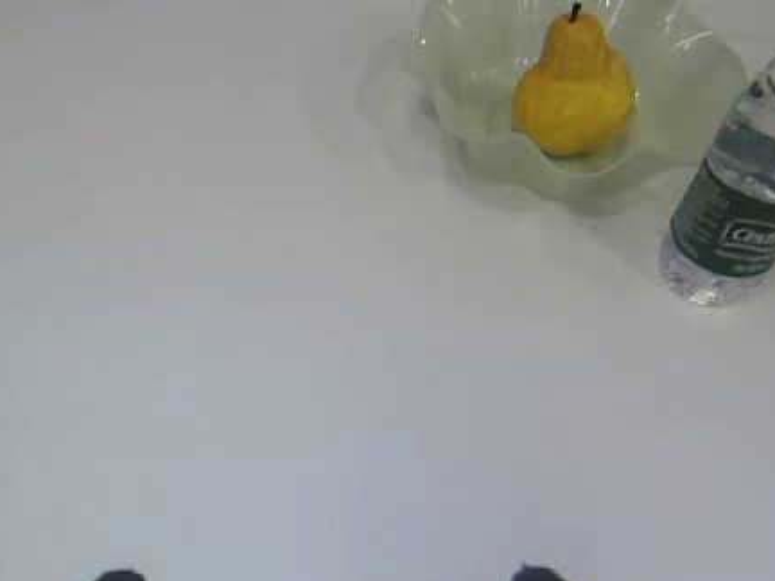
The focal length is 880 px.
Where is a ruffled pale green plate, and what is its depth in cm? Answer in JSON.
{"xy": [472, 49], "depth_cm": 61.5}
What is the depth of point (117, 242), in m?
0.524
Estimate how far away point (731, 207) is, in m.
0.460
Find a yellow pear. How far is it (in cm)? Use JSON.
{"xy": [574, 103], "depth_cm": 54.6}
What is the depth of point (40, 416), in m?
0.447
